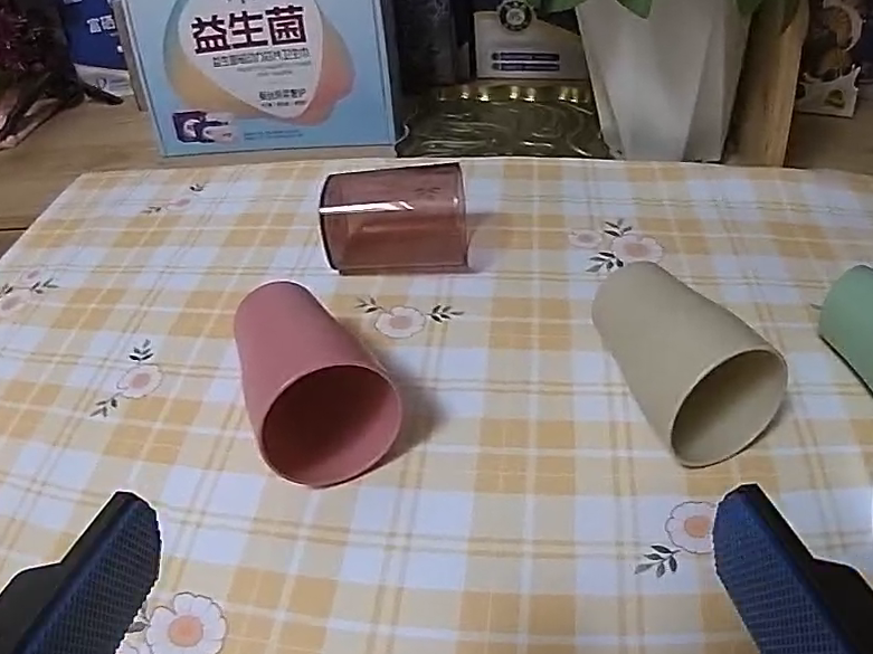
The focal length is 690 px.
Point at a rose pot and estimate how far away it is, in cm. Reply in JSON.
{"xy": [663, 69], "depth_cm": 53.2}
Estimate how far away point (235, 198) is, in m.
0.575
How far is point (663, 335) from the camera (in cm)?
31.9
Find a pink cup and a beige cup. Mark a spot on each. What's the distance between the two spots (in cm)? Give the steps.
Pink cup: at (328, 413), depth ≈ 35.9 cm
Beige cup: at (726, 408), depth ≈ 33.9 cm
Offset in the image plane ≈ 21.1 cm
Depth offset = 35.9 - 33.9 = 2.0 cm
Straight-line distance = √(offset in the image plane² + depth offset²) = √(21.1² + 2.0²) = 21.2 cm
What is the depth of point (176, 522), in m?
0.317
